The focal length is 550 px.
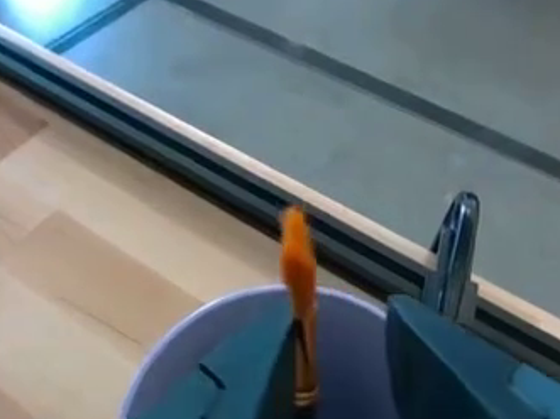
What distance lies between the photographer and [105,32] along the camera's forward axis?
1.792 meters

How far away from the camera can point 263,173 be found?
31.9 centimetres

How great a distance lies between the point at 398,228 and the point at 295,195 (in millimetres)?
1089

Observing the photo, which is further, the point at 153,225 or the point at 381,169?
the point at 381,169

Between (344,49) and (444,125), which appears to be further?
(344,49)

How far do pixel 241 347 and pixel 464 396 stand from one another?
3.2 centimetres

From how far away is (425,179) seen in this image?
1452 millimetres

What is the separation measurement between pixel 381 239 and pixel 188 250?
102 mm

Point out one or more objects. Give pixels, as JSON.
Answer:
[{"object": "orange-tipped paintbrush", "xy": [298, 311]}]

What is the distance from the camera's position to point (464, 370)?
0.072 meters

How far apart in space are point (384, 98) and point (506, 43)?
0.537 meters

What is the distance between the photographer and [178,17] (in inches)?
73.04

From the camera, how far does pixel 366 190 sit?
1420 millimetres

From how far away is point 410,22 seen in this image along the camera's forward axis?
1.880 m

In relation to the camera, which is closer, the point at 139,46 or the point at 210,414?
the point at 210,414

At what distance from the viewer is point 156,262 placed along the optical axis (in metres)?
0.291

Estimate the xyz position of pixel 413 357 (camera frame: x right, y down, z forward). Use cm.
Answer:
(2.2, 2.4, 8.7)

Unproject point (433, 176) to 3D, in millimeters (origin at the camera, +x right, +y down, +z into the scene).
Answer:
(412, -87, 1457)
